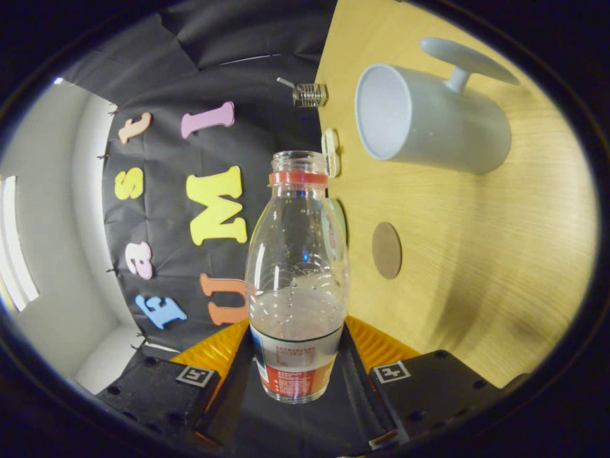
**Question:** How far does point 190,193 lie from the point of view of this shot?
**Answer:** It's about 809 millimeters away.

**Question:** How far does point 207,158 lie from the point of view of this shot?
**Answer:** It's about 779 millimeters away.

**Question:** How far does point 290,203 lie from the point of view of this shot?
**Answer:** It's about 101 millimeters away.

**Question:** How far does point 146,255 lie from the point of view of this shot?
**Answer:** It's about 854 millimeters away.

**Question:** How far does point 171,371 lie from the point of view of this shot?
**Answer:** It's about 55 millimeters away.

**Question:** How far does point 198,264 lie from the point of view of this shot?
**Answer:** It's about 875 millimeters away.

